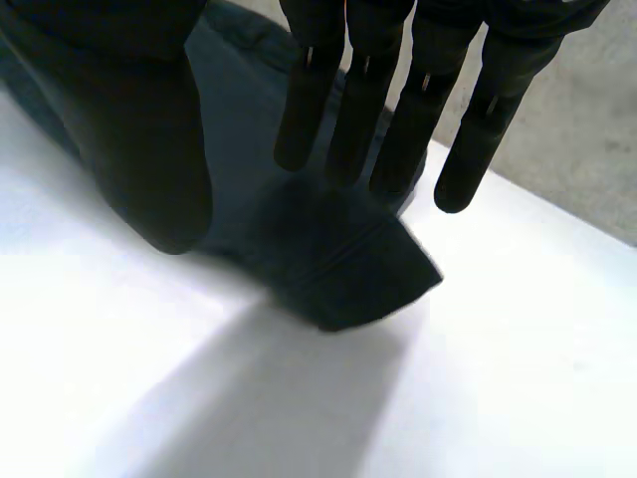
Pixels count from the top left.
1. If you stretched a string from pixel (x=22, y=231) straight to pixel (x=45, y=414), how long would it be? Reply in plain English.
A straight line from pixel (x=22, y=231) to pixel (x=45, y=414) would be 4.2 inches long.
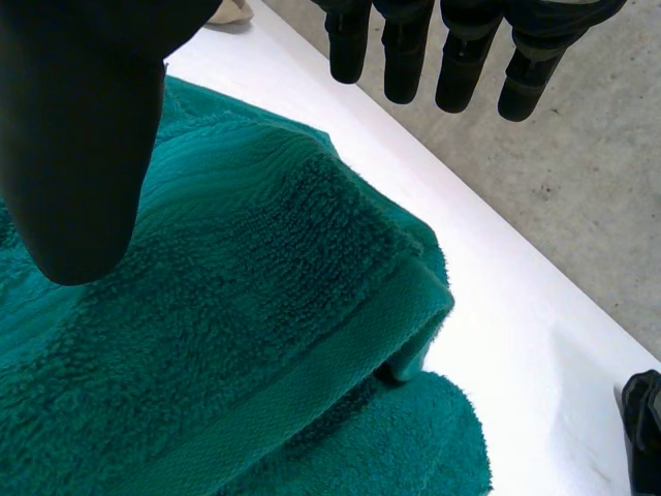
2. If you stretched a string from pixel (x=507, y=402) straight to pixel (x=244, y=364), how long would it be? Reply in plain English.
A straight line from pixel (x=507, y=402) to pixel (x=244, y=364) would be 9.9 inches long.
